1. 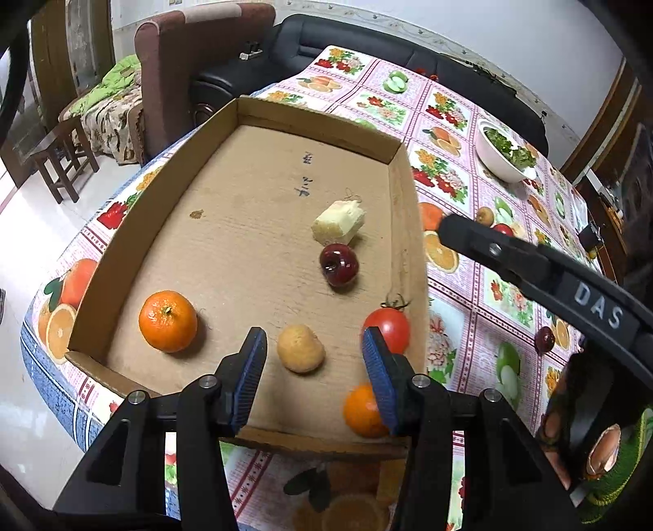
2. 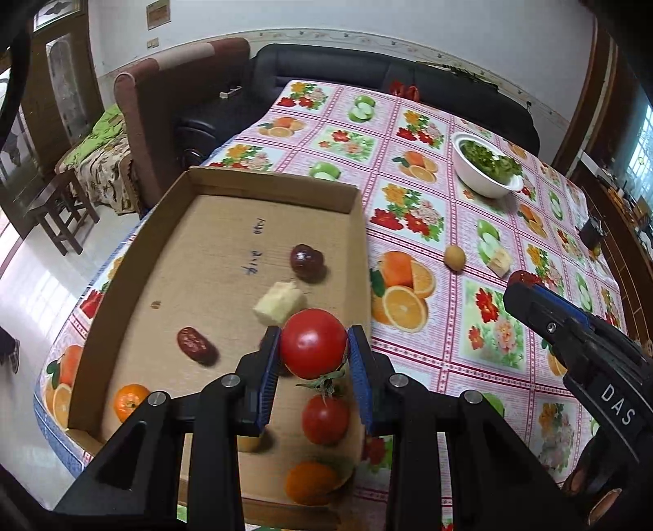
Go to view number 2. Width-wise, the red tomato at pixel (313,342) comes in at 3.1 cm.
